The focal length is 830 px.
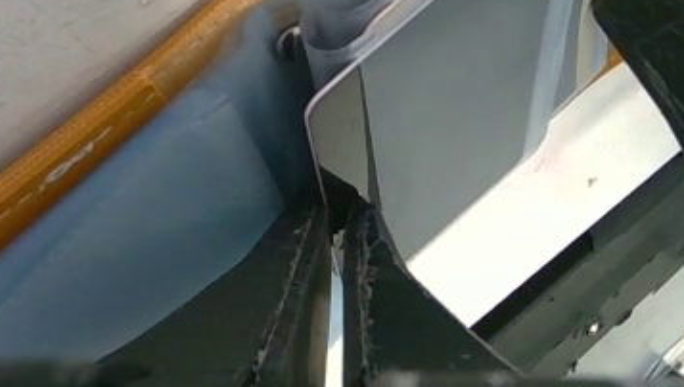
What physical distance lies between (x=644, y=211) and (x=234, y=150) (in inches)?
10.33

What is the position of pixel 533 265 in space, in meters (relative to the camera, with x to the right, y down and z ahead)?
(0.066, 0.024, 0.288)

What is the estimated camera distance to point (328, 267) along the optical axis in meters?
0.129

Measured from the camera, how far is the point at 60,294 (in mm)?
122

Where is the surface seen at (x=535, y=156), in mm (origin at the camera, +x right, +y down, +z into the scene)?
(52, -10, 222)

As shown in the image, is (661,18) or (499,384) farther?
(661,18)

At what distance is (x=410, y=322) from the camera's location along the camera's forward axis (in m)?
0.089

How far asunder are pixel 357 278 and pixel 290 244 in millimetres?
17

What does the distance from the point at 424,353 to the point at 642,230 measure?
309mm

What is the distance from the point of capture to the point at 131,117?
0.111 metres

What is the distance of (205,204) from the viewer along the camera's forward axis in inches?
5.12

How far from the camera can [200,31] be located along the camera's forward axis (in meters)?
0.109

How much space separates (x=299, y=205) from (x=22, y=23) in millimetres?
58

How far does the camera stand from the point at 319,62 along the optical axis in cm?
12.2

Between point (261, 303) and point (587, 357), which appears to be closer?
point (261, 303)

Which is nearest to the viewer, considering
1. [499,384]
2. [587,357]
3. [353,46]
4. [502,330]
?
[499,384]

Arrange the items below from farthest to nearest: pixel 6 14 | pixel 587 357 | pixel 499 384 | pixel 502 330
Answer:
pixel 587 357, pixel 502 330, pixel 6 14, pixel 499 384

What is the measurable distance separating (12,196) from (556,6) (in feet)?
0.347

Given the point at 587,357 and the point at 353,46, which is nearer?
the point at 353,46

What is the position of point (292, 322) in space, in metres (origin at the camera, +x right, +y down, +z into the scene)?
(-0.005, 0.014, 0.091)

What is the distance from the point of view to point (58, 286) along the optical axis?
120 mm

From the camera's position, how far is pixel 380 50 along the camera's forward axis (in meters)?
0.129

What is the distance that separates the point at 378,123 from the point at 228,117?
1.23 inches
